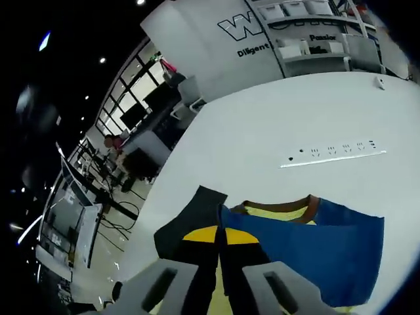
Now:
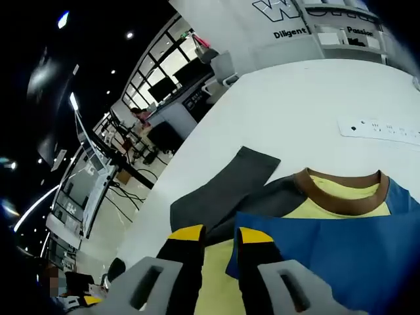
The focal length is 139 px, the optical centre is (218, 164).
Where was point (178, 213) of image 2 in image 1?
[161, 240]
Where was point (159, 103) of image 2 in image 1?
[131, 130]
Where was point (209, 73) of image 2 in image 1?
[177, 97]
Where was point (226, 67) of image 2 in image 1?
[192, 91]
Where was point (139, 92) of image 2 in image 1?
[111, 118]
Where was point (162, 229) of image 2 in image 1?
[149, 255]
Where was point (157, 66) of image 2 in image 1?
[128, 90]
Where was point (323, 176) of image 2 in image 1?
[257, 206]
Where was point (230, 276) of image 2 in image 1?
hidden
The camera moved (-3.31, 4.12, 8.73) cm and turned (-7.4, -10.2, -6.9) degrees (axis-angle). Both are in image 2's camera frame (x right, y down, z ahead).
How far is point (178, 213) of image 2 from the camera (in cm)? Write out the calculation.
In image 1: (161, 240)
Lens distortion: too large to triangulate
Estimated depth ≈ 22.5 cm
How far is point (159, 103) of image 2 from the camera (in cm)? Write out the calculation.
In image 1: (131, 130)
Lens distortion: too large to triangulate
Estimated depth ≈ 219.8 cm
